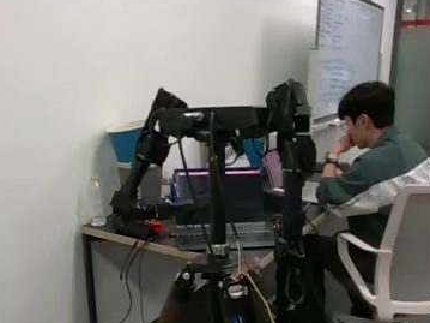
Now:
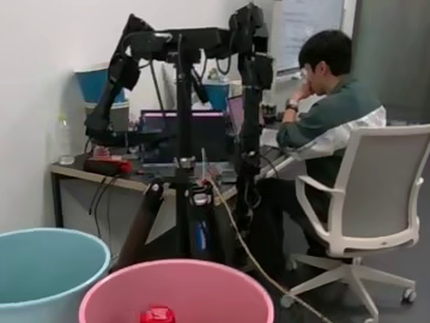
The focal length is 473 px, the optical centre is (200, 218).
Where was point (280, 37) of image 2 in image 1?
[317, 85]
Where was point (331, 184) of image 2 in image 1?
[376, 244]
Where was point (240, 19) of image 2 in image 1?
[278, 97]
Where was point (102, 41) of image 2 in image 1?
[135, 99]
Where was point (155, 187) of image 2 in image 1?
[186, 276]
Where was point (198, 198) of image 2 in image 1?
[233, 291]
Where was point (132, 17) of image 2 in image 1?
[161, 91]
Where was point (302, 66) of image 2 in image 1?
[341, 118]
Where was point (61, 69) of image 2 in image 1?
[94, 129]
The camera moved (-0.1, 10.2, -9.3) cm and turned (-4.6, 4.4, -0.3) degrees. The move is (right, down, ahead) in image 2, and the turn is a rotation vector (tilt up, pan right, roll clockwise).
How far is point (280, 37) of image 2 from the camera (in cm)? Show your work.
Same point in image 1: (317, 85)
Lens distortion: small
With the camera's turn undone = (317, 85) rotated by (4.6, -4.4, 0.3) degrees = (282, 46)
Parallax in y = 46 - 37 = 9 px, too small to triangulate
Depth by eye ≈ 324.4 cm
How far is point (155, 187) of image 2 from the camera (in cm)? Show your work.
Same point in image 1: (186, 276)
Lens distortion: small
With the camera's turn undone = (186, 276) rotated by (4.6, -4.4, 0.3) degrees = (149, 238)
Parallax in y = 238 - 187 = 51 px
Pixels from centre = 238 - 218 = 20 px
Depth = (focal length × move down - pixels from centre × move ahead) / parallax = (473 × 10.2 - 20 × (-9.3)) / 51 = (4824.6 - (-186)) / 51 = 5010.6 / 51 = 98.2 cm
